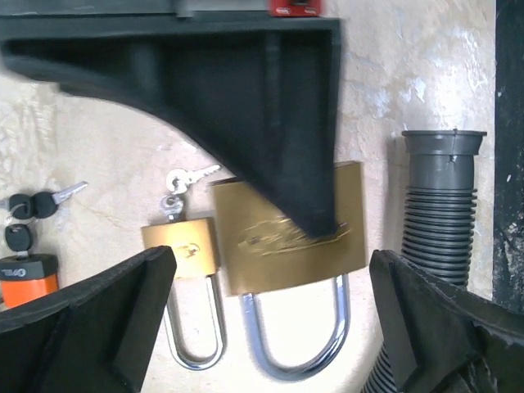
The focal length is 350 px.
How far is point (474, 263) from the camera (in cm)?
27.1
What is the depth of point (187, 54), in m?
0.115
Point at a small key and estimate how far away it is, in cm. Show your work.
Location: (17, 232)
Edges: (18, 223), (18, 255)
Size in pixels = 255 - 223 = 32 px
Real size ≈ 2.7 cm
Distance from the camera = focal length × real size / size in pixels = 350 × 2.7 / 32 = 29.5 cm
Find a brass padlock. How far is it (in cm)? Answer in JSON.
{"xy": [275, 259], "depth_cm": 15.1}
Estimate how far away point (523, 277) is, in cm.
27.8
